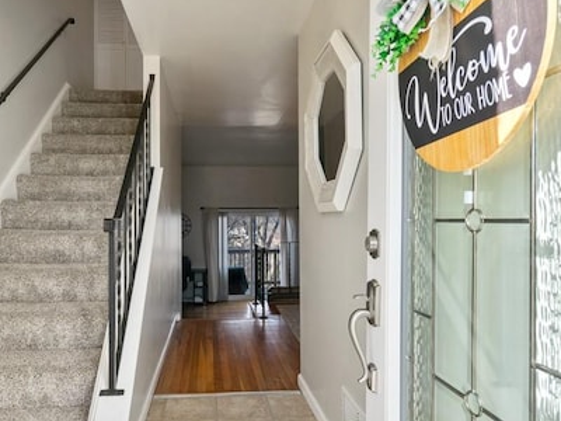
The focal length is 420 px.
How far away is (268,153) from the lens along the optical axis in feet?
24.3

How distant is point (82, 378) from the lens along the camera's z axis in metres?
1.94

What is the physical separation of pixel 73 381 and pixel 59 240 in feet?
3.57

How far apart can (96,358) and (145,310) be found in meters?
0.39

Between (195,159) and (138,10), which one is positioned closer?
(138,10)

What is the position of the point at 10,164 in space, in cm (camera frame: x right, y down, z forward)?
(-209, -35, 302)

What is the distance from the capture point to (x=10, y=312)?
2.18m

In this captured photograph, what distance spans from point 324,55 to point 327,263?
3.50 feet

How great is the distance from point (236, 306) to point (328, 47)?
23.3 ft

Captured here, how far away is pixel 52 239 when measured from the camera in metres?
2.66

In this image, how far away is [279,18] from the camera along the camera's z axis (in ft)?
8.87

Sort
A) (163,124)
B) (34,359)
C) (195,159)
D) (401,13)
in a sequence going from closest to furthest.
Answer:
(401,13)
(34,359)
(163,124)
(195,159)

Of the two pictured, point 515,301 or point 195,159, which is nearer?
point 515,301

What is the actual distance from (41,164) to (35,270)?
117cm

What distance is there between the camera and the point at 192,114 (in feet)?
16.1

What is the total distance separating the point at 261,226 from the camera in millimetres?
10194

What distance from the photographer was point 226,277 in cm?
936

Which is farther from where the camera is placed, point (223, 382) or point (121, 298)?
point (223, 382)

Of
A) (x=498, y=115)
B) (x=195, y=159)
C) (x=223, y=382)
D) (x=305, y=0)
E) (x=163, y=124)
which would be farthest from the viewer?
(x=195, y=159)

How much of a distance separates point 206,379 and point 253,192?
557 cm

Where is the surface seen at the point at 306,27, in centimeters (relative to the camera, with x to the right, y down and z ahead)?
(15, -116, 273)

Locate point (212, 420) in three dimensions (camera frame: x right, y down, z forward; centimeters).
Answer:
(-42, 126, 242)

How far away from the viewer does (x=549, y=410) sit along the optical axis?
65 centimetres
